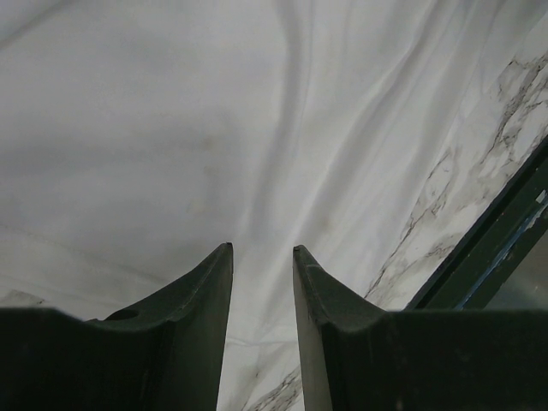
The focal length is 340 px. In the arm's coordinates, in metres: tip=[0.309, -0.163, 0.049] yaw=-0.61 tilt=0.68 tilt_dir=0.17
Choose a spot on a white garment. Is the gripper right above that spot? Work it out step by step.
White garment: pixel (172, 128)
Where the gripper would land: (232, 223)
Offset right in the image ≈ -0.025 m
Offset up in the image ≈ 0.052 m
Image right, in the arm's axes = (cos(yaw), sin(yaw)) = (cos(-0.61), sin(-0.61)) = (0.820, -0.573)
Image up, in the arm's axes = (-sin(yaw), cos(yaw)) = (0.573, 0.820)
Move = offset right × image right + offset up × image up = -0.025 × (0.820, -0.573) + 0.052 × (0.573, 0.820) = (0.009, 0.057) m
Goal = tip + move = (0.309, -0.163) + (0.009, 0.057) = (0.318, -0.106) m
Length of the move = √(0.009² + 0.057²) = 0.058 m
Lined up (within 0.02 m)? 0.058 ≥ 0.02, so no
